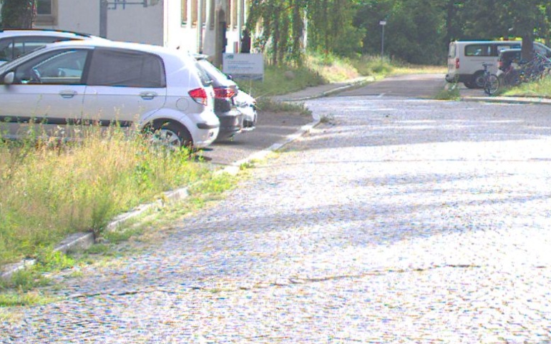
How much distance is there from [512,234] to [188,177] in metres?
6.59

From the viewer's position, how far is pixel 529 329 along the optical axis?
43.1 feet

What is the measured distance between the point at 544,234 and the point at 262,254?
2621mm

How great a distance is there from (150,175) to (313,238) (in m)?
4.17

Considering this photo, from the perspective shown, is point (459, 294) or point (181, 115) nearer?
point (459, 294)

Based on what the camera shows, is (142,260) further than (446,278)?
Yes

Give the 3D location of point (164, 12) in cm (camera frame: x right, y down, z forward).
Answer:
(-358, -509, 7898)

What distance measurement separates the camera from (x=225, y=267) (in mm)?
17066

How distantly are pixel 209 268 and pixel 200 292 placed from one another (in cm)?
171

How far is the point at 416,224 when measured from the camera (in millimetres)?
20666

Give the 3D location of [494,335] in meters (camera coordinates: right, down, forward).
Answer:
(1.16, 0.87, 13.08)

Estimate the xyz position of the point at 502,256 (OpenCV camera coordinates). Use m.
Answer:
(1.66, 0.61, 17.85)

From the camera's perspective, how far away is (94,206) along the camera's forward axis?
68.5ft

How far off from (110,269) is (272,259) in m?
1.18

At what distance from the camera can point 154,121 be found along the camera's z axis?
29.7 m

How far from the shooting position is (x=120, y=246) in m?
19.4

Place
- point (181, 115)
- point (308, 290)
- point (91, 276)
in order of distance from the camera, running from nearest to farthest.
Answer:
point (308, 290), point (91, 276), point (181, 115)

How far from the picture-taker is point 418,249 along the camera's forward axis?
18.1 meters

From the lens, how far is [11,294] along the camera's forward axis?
49.6 ft

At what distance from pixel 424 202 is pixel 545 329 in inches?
414

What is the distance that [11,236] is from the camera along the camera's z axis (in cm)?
1685

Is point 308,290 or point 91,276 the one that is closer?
point 308,290

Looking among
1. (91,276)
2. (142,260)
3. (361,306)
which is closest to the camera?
(361,306)
